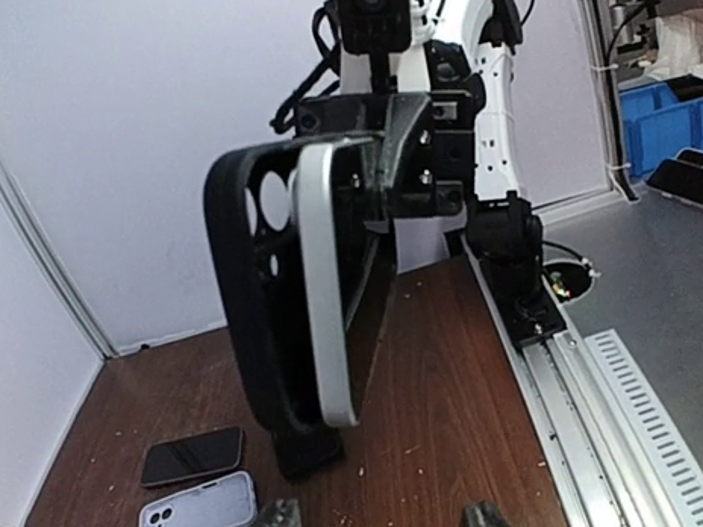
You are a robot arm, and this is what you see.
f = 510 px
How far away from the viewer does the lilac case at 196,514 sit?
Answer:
The depth is 51cm.
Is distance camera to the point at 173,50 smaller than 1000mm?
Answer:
yep
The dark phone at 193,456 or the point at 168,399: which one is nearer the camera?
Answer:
The dark phone at 193,456 is the nearer one.
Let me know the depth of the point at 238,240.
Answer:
It's 11cm away.
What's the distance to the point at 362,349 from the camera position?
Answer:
It's about 13cm away.
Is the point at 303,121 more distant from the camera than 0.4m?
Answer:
nope
